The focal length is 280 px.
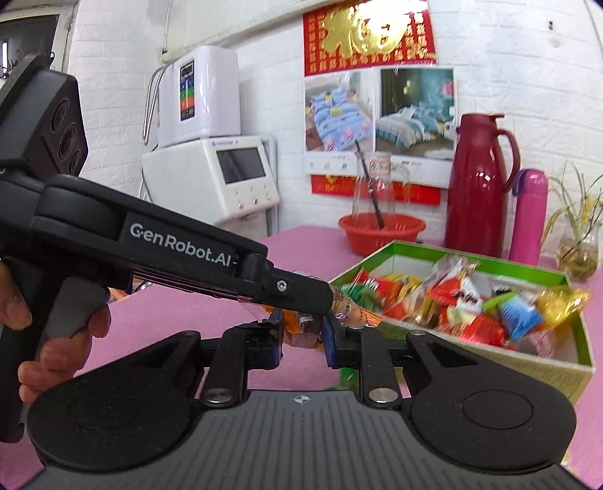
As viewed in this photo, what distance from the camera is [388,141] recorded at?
616 mm

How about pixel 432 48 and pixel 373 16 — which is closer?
pixel 432 48

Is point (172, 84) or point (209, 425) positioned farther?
point (172, 84)

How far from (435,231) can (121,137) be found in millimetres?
1091

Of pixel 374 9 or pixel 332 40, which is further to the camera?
pixel 332 40

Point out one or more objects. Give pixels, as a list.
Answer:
- box (580, 339)

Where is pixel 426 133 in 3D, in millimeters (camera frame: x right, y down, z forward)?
(281, -252, 560)

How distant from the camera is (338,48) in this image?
2.014 feet

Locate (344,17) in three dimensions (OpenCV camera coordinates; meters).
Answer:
(0.113, -0.615, 0.571)

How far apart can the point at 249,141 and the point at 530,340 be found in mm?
798

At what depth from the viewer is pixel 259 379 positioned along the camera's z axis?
9.95 inches

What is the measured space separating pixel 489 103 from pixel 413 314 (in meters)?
0.543

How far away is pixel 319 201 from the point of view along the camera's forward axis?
31.27 inches

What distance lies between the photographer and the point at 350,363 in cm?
9.0

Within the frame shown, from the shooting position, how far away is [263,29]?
0.718 meters

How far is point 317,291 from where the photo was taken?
102mm

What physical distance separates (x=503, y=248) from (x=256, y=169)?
2.237 ft

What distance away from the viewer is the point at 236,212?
0.710 metres
